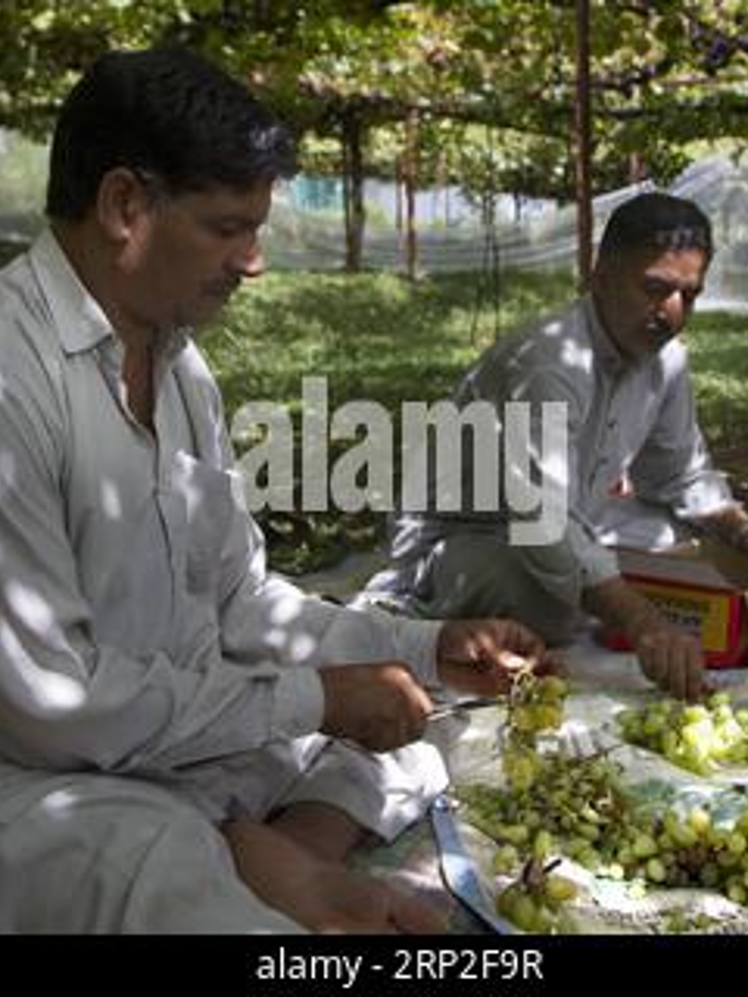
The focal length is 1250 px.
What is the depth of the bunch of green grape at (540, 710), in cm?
284.8
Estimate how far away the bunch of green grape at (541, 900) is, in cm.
233.8
